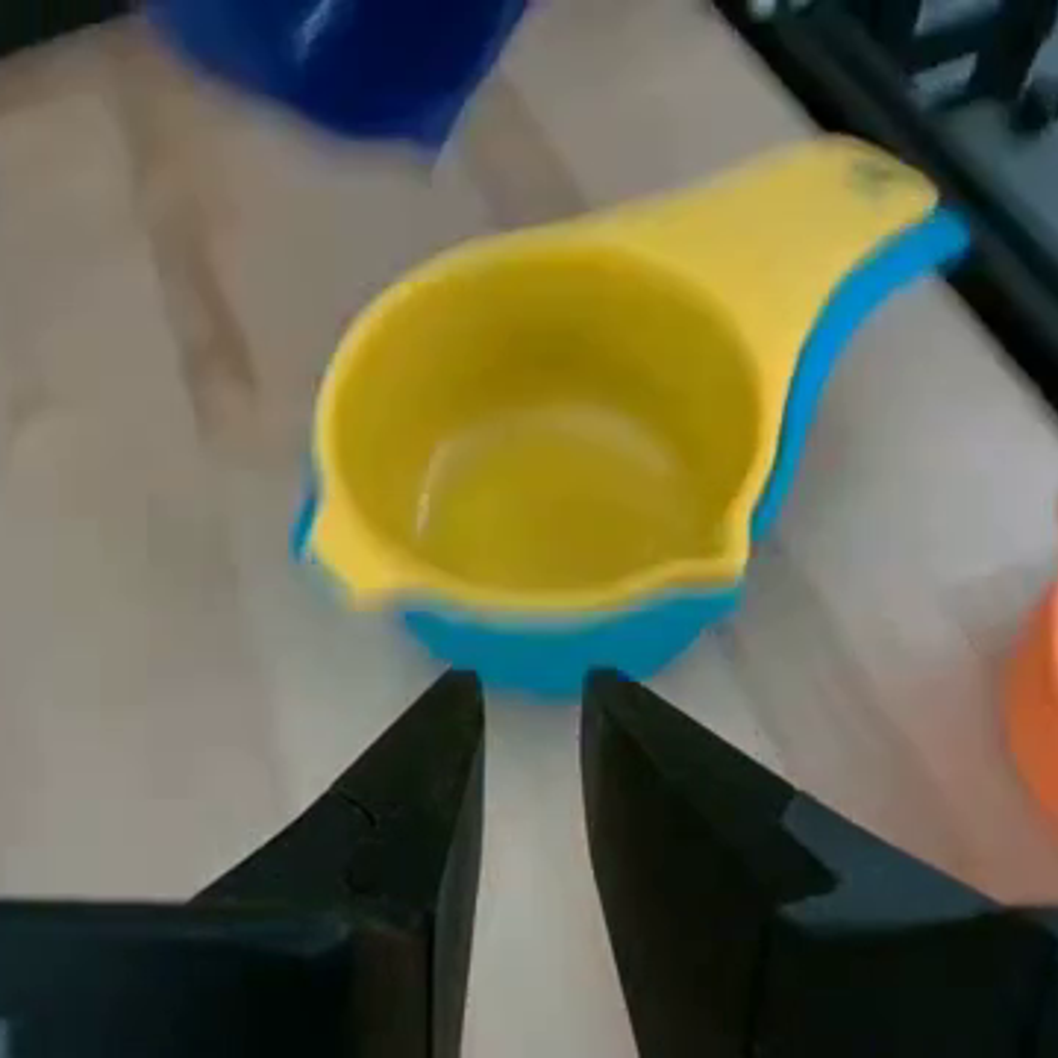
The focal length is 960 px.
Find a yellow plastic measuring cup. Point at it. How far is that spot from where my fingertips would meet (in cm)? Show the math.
Where the fingertips would meet: at (525, 705), depth ≈ 11.0 cm
Yellow plastic measuring cup: at (568, 395), depth ≈ 21.4 cm
Ahead = object depth - fingertip depth = 21.4 - 11.0 = 10.4 cm
Right of the fingertips ≈ 1.9 cm
Down from the fingertips ≈ -5.1 cm
Distance = √(ahead² + right² + down²) = √(10.4² + 1.9² + (-5.1)²) = 11.7 cm
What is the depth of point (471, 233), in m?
0.27
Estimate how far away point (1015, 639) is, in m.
0.19
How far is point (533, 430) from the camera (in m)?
0.22
